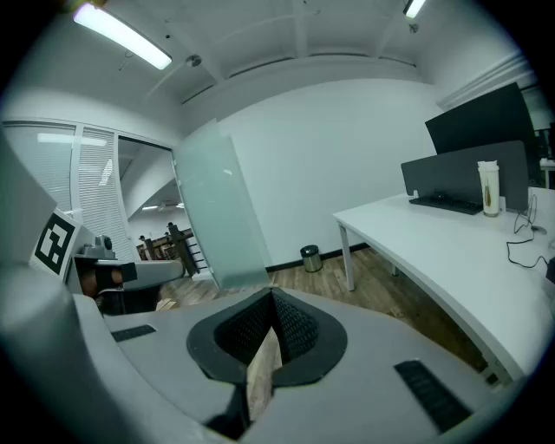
The spot at pixel column 236, row 228 sits one hundred sixty centimetres from the camera.
By my estimate, the spot at pixel column 346, row 161 is one hundred forty-nine centimetres from the camera.
Along the camera's viewing axis, the spot at pixel column 330, row 282 is one hundred thirty centimetres out.
